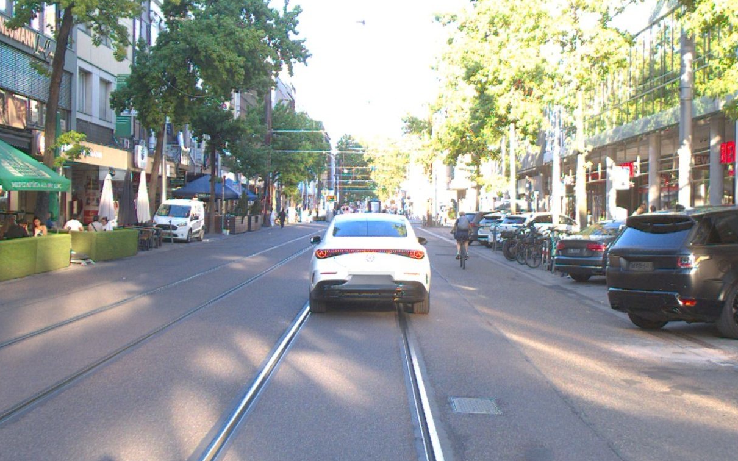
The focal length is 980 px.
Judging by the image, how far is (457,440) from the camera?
683 cm

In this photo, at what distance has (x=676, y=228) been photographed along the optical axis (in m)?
13.3

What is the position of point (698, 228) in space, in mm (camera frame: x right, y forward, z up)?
(4421, 13125, 17)

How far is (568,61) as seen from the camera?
26.0m

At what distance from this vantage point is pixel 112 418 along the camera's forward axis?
7378mm

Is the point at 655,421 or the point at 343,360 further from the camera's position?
the point at 343,360

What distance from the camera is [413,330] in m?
13.3

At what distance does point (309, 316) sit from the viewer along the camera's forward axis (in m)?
14.7

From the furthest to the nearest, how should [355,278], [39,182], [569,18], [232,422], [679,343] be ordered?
[569,18] → [39,182] → [355,278] → [679,343] → [232,422]

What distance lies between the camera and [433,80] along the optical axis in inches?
2268

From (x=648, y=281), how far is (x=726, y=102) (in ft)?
8.52

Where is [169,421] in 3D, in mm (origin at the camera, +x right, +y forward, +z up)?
(-1462, 7288, -1334)

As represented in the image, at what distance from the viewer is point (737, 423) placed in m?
7.56

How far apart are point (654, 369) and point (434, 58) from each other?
47914 mm

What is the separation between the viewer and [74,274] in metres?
24.1

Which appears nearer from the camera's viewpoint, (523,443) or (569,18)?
(523,443)

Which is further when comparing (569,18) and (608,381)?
(569,18)

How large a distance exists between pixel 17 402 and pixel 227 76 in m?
30.9

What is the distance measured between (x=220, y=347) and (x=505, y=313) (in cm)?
580

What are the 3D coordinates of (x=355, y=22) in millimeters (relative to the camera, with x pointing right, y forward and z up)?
(-316, 23567, 4748)

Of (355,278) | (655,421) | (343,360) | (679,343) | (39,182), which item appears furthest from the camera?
(39,182)

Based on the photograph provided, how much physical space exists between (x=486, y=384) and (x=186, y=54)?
3205 centimetres

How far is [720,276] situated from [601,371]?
3914 millimetres
